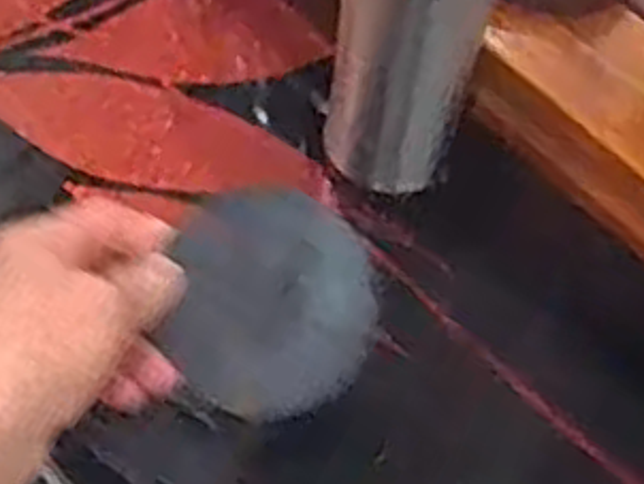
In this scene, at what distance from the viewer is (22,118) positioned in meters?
0.598

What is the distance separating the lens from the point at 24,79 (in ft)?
2.013

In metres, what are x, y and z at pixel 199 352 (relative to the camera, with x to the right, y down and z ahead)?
(-0.049, 0.044, 0.508)

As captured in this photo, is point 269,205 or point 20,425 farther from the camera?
point 269,205

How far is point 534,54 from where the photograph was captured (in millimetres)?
548

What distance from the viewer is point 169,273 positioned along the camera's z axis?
50.1 cm

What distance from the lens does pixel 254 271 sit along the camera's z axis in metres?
0.520

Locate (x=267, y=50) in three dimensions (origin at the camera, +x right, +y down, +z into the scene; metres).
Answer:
(-0.028, -0.098, 0.642)

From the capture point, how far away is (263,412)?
509 millimetres

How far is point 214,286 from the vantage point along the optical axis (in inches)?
20.30

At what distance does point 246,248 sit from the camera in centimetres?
52.2

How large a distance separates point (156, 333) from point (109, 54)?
185 mm

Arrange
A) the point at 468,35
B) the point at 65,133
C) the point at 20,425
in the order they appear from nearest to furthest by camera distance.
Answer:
the point at 20,425 < the point at 468,35 < the point at 65,133

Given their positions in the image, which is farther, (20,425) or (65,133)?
(65,133)

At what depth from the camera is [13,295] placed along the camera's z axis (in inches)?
17.19

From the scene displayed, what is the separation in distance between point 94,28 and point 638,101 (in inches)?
10.75

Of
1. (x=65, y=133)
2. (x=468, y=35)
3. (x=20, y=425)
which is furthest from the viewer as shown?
(x=65, y=133)

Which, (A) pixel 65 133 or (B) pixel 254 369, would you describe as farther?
(A) pixel 65 133

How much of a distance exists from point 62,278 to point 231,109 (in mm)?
196

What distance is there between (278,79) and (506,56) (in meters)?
0.137

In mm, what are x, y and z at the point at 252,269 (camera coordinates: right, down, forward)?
(-28, 11, 520)

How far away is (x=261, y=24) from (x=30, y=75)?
0.119m

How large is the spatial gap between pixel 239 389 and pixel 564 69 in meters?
0.196
